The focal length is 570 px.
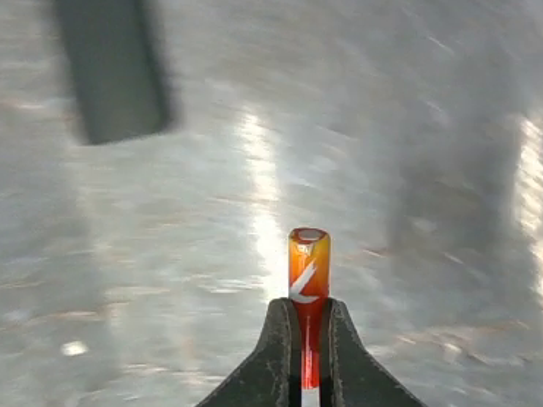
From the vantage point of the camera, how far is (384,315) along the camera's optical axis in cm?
19.9

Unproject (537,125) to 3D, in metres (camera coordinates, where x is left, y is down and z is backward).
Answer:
(-0.081, -0.024, -0.169)

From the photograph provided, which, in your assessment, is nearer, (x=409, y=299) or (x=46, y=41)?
(x=409, y=299)

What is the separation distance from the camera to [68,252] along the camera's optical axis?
23.8cm

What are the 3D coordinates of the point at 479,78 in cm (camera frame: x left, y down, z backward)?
(-6.3, -3.8, -17.2)

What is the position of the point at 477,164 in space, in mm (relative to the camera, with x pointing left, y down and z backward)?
(-65, -12, -177)

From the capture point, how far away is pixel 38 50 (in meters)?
0.221

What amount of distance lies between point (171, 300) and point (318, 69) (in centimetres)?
10.5

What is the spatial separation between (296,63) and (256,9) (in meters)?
0.021

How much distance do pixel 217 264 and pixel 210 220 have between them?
0.056 ft

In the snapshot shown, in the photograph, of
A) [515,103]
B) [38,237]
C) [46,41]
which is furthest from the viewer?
[38,237]

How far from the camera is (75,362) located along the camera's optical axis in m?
0.251

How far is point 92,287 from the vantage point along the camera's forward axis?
238 millimetres

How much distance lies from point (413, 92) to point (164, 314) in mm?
128

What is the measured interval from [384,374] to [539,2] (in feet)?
0.411

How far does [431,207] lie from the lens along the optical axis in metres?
0.185

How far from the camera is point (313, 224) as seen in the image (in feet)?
0.657

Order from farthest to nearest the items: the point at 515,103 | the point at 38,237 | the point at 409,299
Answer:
the point at 38,237 > the point at 409,299 > the point at 515,103

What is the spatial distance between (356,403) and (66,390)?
0.693ft

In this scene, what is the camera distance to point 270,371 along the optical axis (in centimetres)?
9.5

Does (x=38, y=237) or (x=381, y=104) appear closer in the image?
(x=381, y=104)

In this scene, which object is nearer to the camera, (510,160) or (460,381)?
(510,160)

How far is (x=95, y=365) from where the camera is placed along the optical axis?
0.248m
